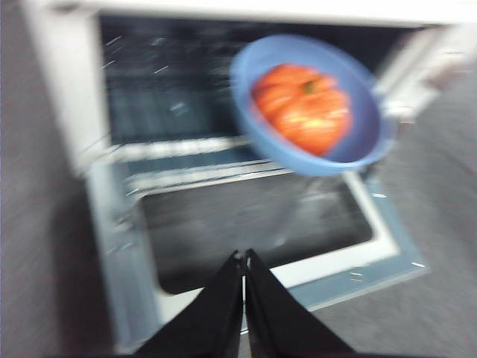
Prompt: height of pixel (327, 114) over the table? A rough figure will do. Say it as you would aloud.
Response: One hundred thirty-three millimetres.

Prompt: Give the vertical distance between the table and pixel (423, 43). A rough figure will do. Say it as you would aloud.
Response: One hundred seventy-eight millimetres.

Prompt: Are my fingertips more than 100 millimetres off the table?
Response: Yes.

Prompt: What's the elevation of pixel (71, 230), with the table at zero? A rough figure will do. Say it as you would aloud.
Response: Zero millimetres.

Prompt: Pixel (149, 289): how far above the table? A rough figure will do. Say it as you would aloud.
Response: Forty-two millimetres.

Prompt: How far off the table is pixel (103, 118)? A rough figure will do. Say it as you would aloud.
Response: One hundred three millimetres.

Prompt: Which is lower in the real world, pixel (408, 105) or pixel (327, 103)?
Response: Pixel (408, 105).

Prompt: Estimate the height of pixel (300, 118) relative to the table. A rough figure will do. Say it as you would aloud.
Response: One hundred thirty-one millimetres.

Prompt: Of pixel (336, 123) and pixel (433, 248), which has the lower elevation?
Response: Pixel (433, 248).

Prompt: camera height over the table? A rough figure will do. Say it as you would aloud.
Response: Three hundred eight millimetres.

